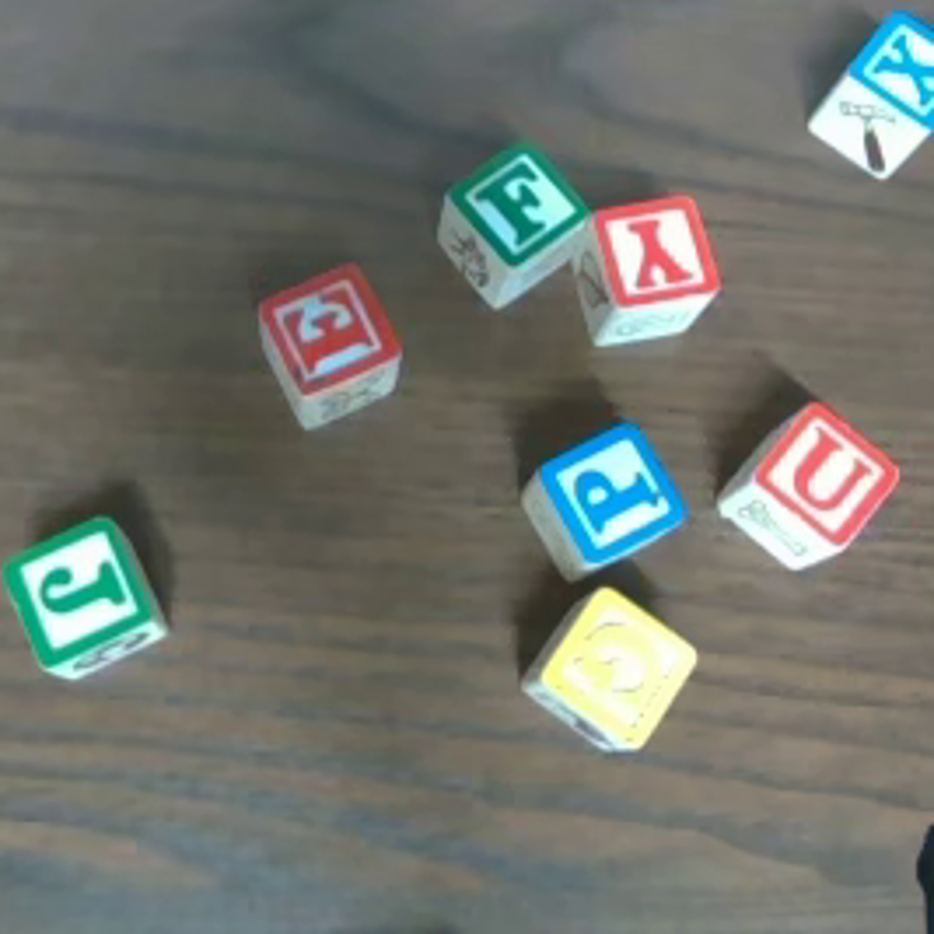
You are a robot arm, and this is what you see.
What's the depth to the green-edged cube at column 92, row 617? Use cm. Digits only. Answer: 28.2
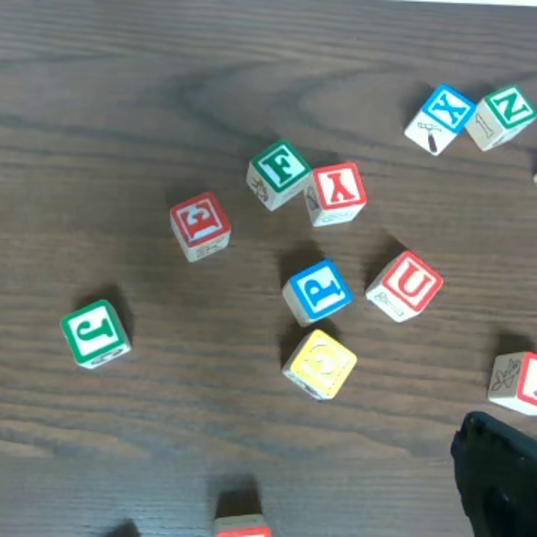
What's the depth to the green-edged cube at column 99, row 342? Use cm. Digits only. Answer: 28.2
